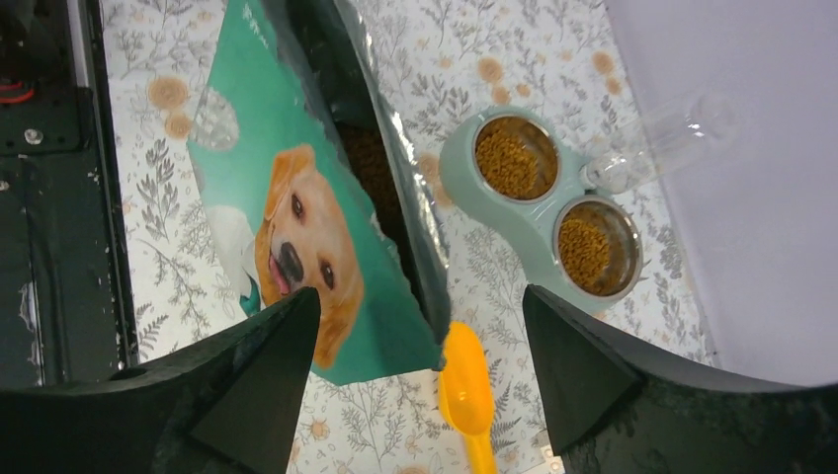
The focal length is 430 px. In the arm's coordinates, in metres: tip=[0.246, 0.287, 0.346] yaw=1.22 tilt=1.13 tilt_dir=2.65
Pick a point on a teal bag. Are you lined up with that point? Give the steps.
Teal bag: pixel (297, 237)
Going straight down, the gripper lands at: (420, 294)
Offset right in the picture ~ -0.042 m
Offset up in the picture ~ 0.035 m
Picture right, in the arm's axes = (cos(yaw), sin(yaw)) = (cos(1.22), sin(1.22)) = (0.344, 0.939)
Picture up, in the arm's axes = (-sin(yaw), cos(yaw)) = (-0.939, 0.344)
Move = offset right * picture right + offset up * picture up = -0.042 * (0.344, 0.939) + 0.035 * (-0.939, 0.344) = (-0.047, -0.027) m
New position = tip + move = (0.246, 0.287) + (-0.047, -0.027) = (0.199, 0.260) m
Distance to move = sqrt((-0.047)**2 + (-0.027)**2) = 0.054 m
Lined up (within 0.02 m)? 0.054 >= 0.02, so no
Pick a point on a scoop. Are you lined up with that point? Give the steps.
Scoop: pixel (466, 402)
Going straight down, the gripper lands at: (420, 294)
Offset right in the picture ~ 0.145 m
Offset up in the picture ~ -0.079 m
Picture right, in the arm's axes = (cos(yaw), sin(yaw)) = (cos(1.22), sin(1.22)) = (0.344, 0.939)
Picture up, in the arm's axes = (-sin(yaw), cos(yaw)) = (-0.939, 0.344)
Move = offset right * picture right + offset up * picture up = 0.145 * (0.344, 0.939) + (-0.079) * (-0.939, 0.344) = (0.124, 0.109) m
New position = tip + move = (0.246, 0.287) + (0.124, 0.109) = (0.370, 0.396) m
Distance to move = sqrt(0.124**2 + 0.109**2) = 0.165 m
Lined up (within 0.02 m)? 0.165 >= 0.02, so no
